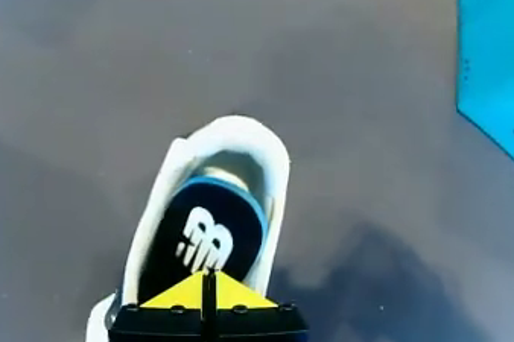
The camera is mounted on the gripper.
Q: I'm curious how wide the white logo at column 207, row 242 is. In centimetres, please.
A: approximately 2.5 cm
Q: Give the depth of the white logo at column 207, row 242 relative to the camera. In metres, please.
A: approximately 0.160 m
